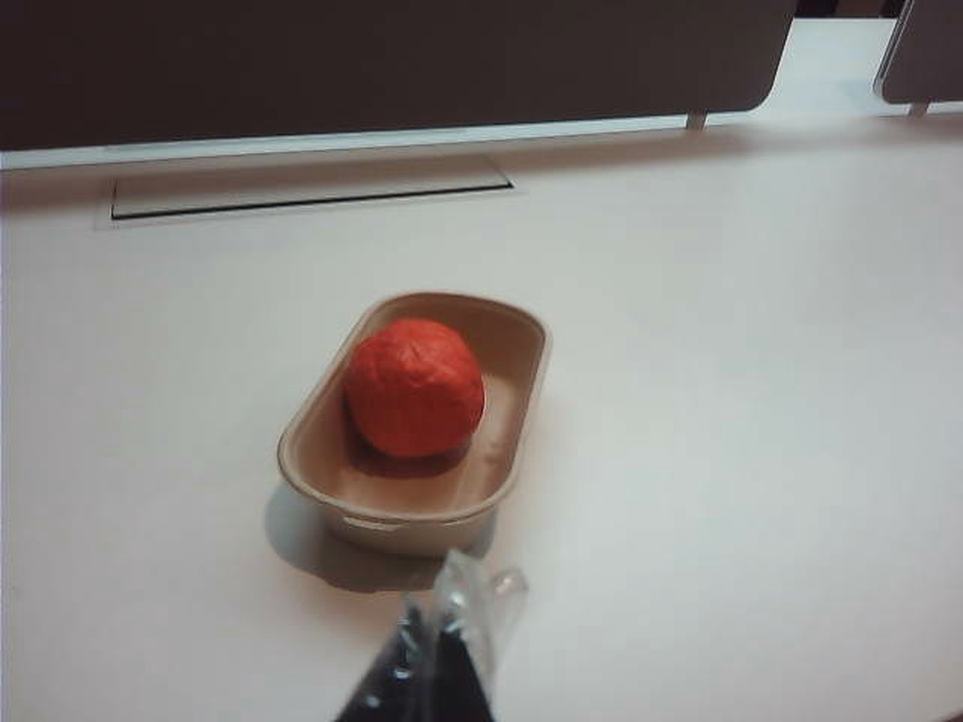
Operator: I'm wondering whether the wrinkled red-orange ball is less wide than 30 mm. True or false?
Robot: false
